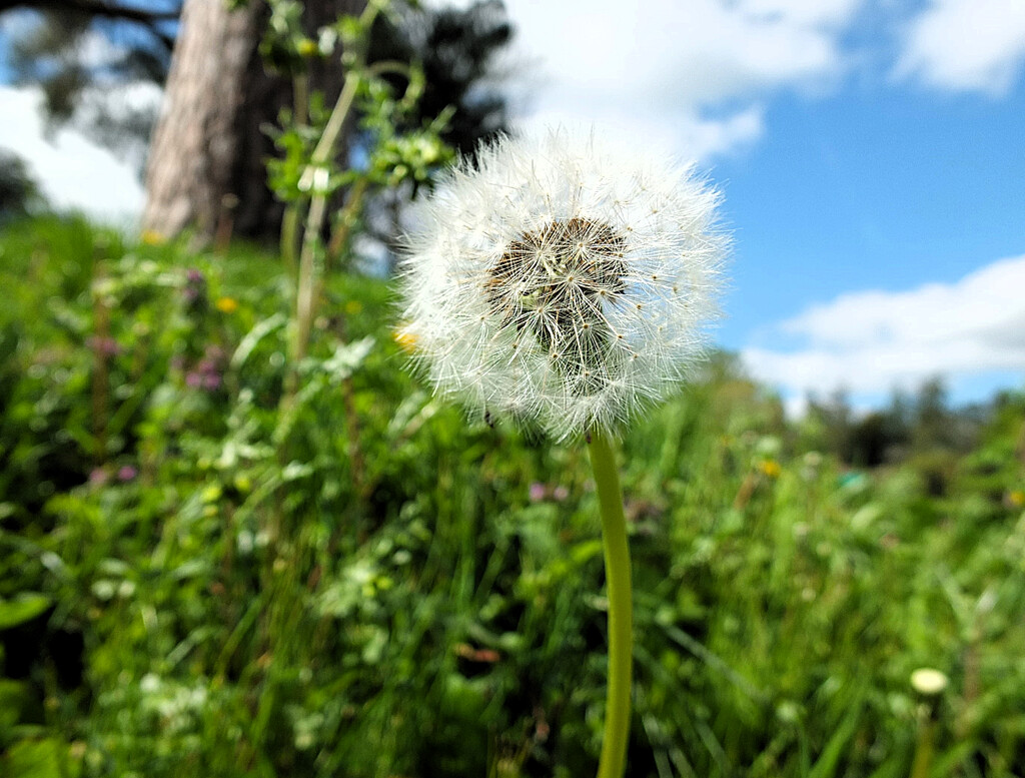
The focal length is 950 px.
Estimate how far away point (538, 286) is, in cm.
12.5
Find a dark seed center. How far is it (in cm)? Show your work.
Position in the image: (562, 291)
Edge pixels: (556, 221), (583, 392)
Apparent size = √((583 − 556)² + (392 − 221)²) = 173 px
Actual size ≈ 2.3 cm
Distance from the camera = focal length × actual size ÷ apparent size = 950 × 2.3 ÷ 173 = 12.6 cm
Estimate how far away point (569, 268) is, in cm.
12.7
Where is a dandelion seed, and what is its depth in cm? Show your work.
Position in the image: (564, 281)
Edge pixels: (410, 324), (724, 238)
Apparent size = √((724 − 410)² + (324 − 238)²) = 326 px
Actual size ≈ 4.5 cm
Distance from the camera = focal length × actual size ÷ apparent size = 950 × 4.5 ÷ 326 = 13.1 cm
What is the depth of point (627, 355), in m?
0.127
